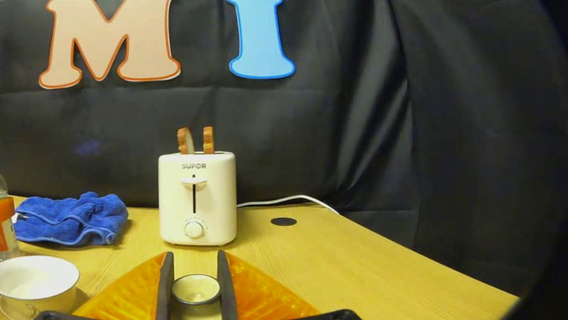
how far past the white teacup at 33,277 is the white toaster at 198,198, depth-wise
Round it.
Answer: 0.26 metres
For my depth test, please say which of the teacup lid at 196,291 and the wooden table at 366,281 is the farther object.
Answer: the wooden table
What's the camera-distance offset of point 320,7 beyond point 186,190? Round it.
Answer: 0.26 metres
In this photo, does the blue cloth at 71,219 lie less than 0.2 metres from the point the shot was taken from? Yes or no?
Answer: no
Estimate how far from the lens point 376,281 is. Round it.
Answer: 0.29 metres
Guess how far point 300,227 is from the lens. Round it.
Answer: 0.53 metres
What's the range from the camera to point 277,20? Round it.
Answer: 0.62 metres
Which is the more faraway one, point 27,209 or point 243,139?
Answer: point 243,139
